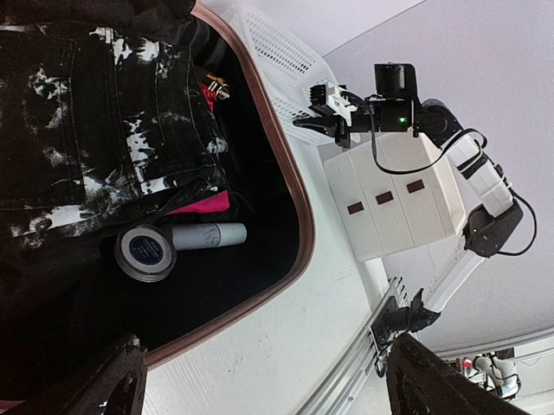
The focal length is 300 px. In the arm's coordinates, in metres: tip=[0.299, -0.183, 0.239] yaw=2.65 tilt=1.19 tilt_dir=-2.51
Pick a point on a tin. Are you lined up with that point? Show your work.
Tin: pixel (144, 252)
Spot straight below the gripper: (119, 347)
Offset right in the picture ~ 0.028 m
Offset up in the picture ~ 0.096 m
Picture right, in the arm's axes = (cos(yaw), sin(yaw)) = (cos(2.65), sin(2.65)) = (-0.882, 0.472)
Picture up, in the arm's axes = (-sin(yaw), cos(yaw)) = (-0.472, -0.882)
Move = offset right * picture right + offset up * picture up = 0.028 * (-0.882, 0.472) + 0.096 * (-0.472, -0.882) = (-0.070, -0.071) m
Goal = tip + move = (0.299, -0.183) + (-0.070, -0.071) = (0.229, -0.254) m
Distance to move = sqrt((-0.070)**2 + (-0.071)**2) = 0.100 m
Lined up (within 0.02 m)? 0.100 >= 0.02, so no
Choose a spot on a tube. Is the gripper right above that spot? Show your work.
Tube: pixel (208, 234)
Spot straight below the gripper: (119, 347)
Offset right in the picture ~ 0.105 m
Offset up in the picture ~ 0.143 m
Picture right, in the arm's axes = (cos(yaw), sin(yaw)) = (cos(2.65), sin(2.65)) = (-0.882, 0.472)
Picture up, in the arm's axes = (-sin(yaw), cos(yaw)) = (-0.472, -0.882)
Move = offset right * picture right + offset up * picture up = 0.105 * (-0.882, 0.472) + 0.143 * (-0.472, -0.882) = (-0.160, -0.077) m
Goal = tip + move = (0.299, -0.183) + (-0.160, -0.077) = (0.139, -0.260) m
Distance to move = sqrt((-0.160)**2 + (-0.077)**2) = 0.178 m
Lined up (within 0.02 m)? 0.178 >= 0.02, so no
